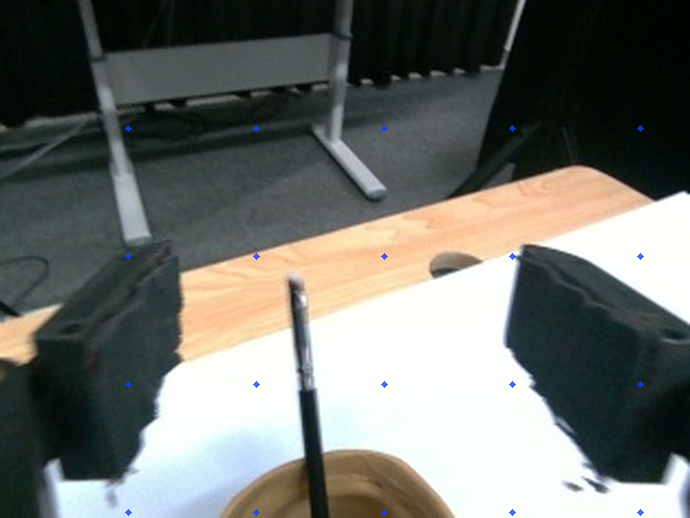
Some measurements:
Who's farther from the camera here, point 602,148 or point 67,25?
point 67,25
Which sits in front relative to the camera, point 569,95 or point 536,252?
point 536,252
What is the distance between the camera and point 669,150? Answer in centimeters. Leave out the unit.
118
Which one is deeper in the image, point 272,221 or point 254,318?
point 272,221
